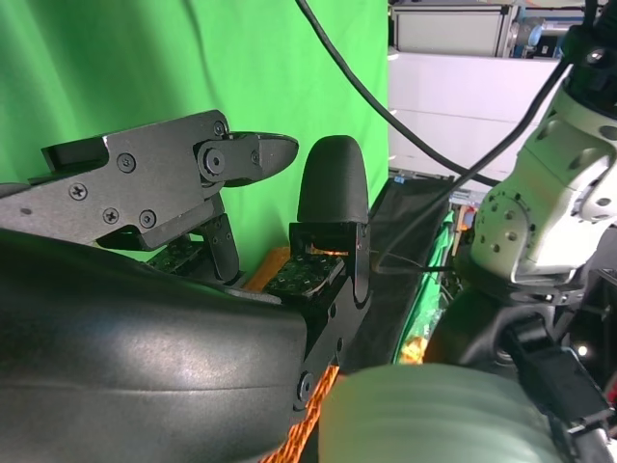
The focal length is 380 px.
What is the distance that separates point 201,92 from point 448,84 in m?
2.221

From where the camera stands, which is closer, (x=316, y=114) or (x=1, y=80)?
(x=1, y=80)

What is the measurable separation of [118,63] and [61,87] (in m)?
0.039

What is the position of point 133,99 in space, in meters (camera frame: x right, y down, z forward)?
(-0.114, -0.082, 0.234)

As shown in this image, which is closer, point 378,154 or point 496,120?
point 378,154

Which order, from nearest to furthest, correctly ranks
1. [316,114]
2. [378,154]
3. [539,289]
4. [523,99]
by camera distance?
1. [539,289]
2. [316,114]
3. [378,154]
4. [523,99]

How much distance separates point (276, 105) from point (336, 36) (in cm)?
16.3

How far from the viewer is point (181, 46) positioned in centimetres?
26.0

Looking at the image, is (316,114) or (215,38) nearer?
(215,38)

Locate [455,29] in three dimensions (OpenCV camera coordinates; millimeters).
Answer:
(833, -1183, 2182)

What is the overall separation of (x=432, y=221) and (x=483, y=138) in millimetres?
1426

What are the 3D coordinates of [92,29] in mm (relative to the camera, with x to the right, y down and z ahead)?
(-121, -110, 202)

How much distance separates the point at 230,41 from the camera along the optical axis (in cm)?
30.4

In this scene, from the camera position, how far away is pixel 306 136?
45.7 centimetres

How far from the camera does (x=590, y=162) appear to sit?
18.2 centimetres

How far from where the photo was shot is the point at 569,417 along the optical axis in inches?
7.43

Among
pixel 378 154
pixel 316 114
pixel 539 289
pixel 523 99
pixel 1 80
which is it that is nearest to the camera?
pixel 1 80

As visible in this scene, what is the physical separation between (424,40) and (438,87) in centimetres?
34.0

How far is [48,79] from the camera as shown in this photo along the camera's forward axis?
0.188 m

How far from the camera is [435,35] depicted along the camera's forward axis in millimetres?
2252

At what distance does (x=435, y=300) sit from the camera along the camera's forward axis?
1032mm

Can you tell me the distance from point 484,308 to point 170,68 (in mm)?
262

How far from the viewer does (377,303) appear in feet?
3.153
